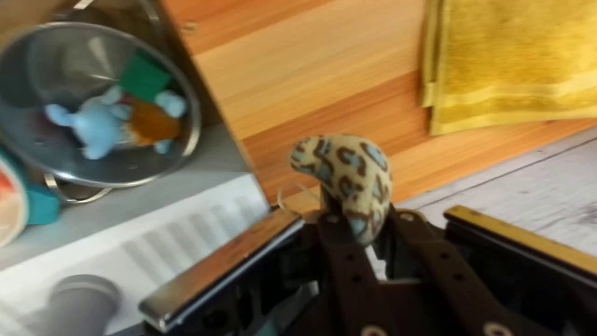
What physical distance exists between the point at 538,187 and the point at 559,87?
7.4 cm

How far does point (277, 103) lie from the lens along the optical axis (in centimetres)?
21.9

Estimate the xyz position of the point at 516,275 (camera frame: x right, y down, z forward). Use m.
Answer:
(0.068, 0.033, 0.106)

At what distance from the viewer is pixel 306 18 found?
0.195 meters

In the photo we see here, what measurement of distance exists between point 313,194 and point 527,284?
6.66 inches

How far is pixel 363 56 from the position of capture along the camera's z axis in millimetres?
213

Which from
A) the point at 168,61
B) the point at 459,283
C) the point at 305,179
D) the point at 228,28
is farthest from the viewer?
the point at 305,179

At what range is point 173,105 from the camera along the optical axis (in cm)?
27.1

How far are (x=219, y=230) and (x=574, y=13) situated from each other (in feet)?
0.915

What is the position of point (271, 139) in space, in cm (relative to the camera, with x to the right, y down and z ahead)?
(-1.8, -1.9, 23.2)

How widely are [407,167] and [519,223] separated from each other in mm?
85

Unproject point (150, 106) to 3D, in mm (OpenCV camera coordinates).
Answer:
(-116, -48, 270)

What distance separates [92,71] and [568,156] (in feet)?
1.236

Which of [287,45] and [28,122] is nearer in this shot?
[287,45]

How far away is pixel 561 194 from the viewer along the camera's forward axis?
0.811 ft

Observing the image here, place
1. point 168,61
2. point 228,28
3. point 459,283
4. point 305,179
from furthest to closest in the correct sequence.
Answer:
point 305,179 → point 168,61 → point 228,28 → point 459,283

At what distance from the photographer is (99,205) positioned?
0.894ft

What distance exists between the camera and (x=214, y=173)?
0.259 m

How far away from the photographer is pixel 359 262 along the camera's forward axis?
9.5 cm

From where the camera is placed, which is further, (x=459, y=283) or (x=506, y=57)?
(x=506, y=57)

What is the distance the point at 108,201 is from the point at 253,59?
0.555 ft

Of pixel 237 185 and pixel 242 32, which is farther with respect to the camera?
pixel 237 185

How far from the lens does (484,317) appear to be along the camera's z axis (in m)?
0.073
